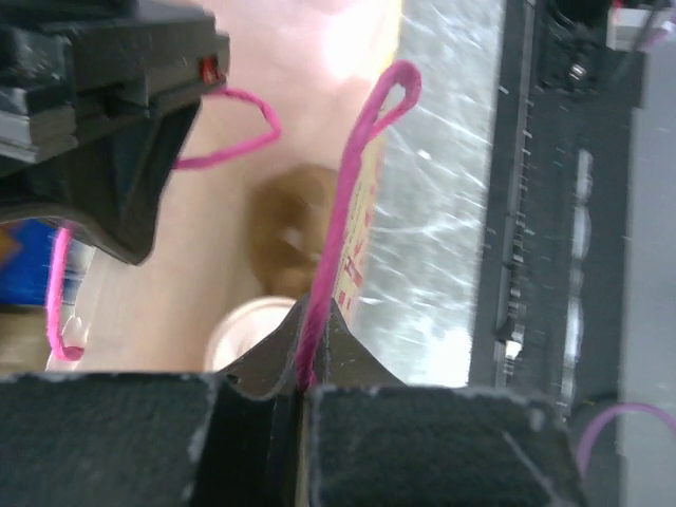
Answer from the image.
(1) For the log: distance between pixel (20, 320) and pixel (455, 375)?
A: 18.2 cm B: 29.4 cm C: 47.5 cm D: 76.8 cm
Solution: C
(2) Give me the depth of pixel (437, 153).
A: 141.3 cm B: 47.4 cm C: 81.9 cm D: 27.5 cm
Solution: B
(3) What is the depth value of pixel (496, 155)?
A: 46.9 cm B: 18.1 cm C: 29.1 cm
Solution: A
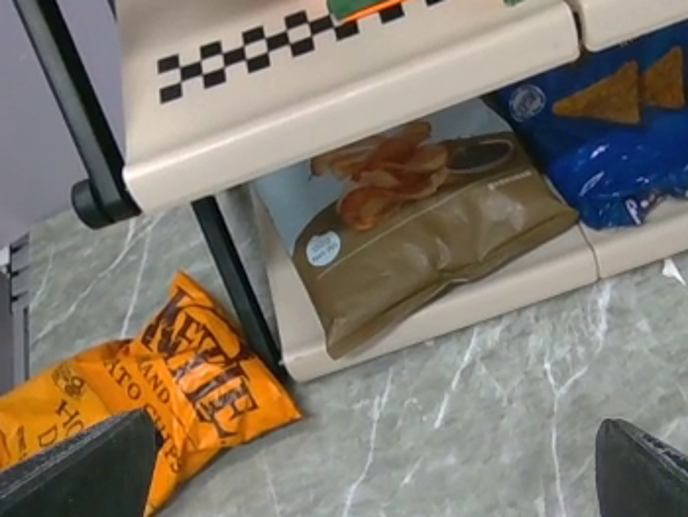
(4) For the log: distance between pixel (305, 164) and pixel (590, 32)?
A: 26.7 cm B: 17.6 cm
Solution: A
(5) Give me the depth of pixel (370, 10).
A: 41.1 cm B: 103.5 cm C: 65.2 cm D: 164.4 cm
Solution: A
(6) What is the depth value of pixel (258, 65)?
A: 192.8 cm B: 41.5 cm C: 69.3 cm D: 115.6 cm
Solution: B
